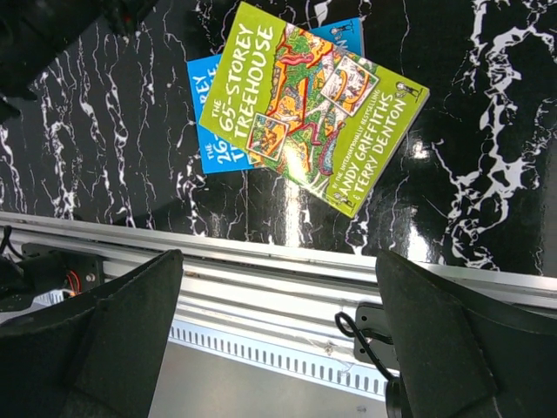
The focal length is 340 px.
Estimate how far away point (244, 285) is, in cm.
44.5
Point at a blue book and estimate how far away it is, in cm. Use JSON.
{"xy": [221, 157], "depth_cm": 39.7}
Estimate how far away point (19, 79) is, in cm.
29.2
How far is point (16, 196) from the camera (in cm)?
61.0
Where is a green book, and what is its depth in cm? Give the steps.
Location: (324, 115)
Endpoints: (274, 169), (335, 46)
Span in the image = √((335 - 274)² + (169 - 46)²) = 137 px
True span ≈ 12.6 cm
Depth = focal length · true span / span in the image = 340 · 12.6 / 137 = 31.3 cm
